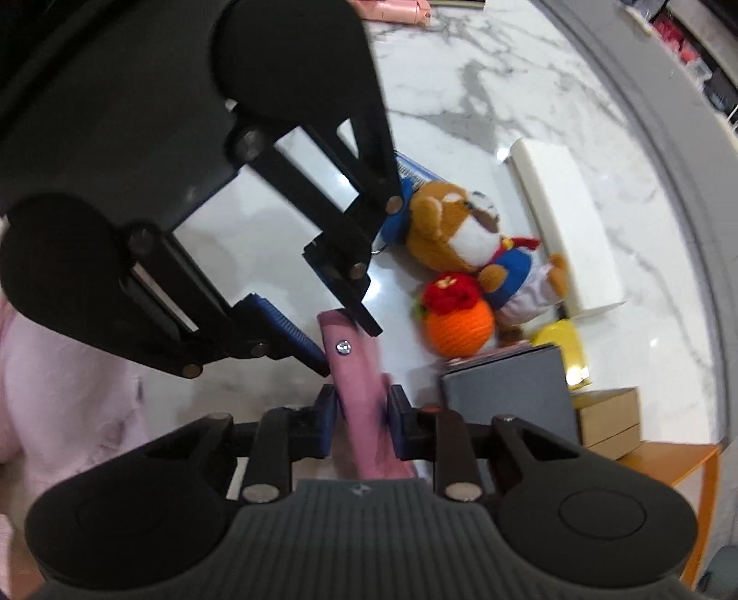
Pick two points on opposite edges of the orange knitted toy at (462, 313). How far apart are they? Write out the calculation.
Real span ≈ 4.1 cm
Edges: (425, 318), (491, 311)
Span in the image = sqrt((491 - 425)^2 + (318 - 311)^2) = 66 px
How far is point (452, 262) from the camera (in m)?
0.192
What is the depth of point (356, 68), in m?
0.088
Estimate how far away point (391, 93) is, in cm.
27.5
